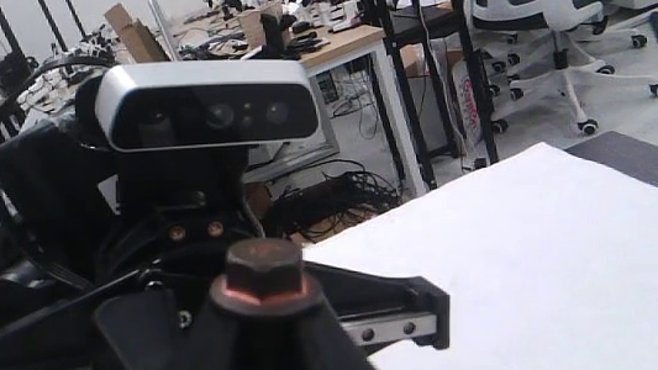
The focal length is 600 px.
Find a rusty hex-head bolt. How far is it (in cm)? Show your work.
Position in the image: (264, 268)
Edge pixels: (226, 270), (303, 270)
Apparent span = 303 - 226 = 77 px
Real span ≈ 1.4 cm
Depth = focal length · real span / apparent span = 600 · 1.4 / 77 = 10.9 cm
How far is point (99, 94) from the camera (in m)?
0.21
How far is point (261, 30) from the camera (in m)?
2.02
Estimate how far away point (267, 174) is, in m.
3.03
